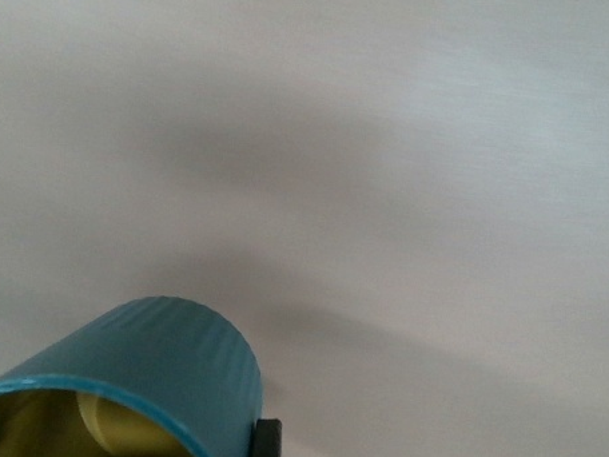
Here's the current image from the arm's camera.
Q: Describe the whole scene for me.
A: Most of the view is a blurry, pale grey-white surface with soft shadows. In the lower left corner there's a blue, ribbed, cup-shaped object, cut off by the frame, with a yellowish interior. A small dark piece is visible right beside it at the bottom edge.
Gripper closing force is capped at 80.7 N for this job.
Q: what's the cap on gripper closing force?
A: The closing force is capped at 80.7 N.
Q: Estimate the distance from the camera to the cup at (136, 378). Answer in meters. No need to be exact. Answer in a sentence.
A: In camera coordinates, the cup at (136, 378) has a depth of 0.12 m.
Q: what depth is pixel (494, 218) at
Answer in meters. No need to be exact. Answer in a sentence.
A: The scene depth at pixel (494, 218) is 0.24 m.
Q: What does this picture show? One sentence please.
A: A blue ribbed cup-like object with a yellowish inside sits at the lower left against a plain, pale grey surface.
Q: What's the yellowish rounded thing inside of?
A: The blue cup-like object
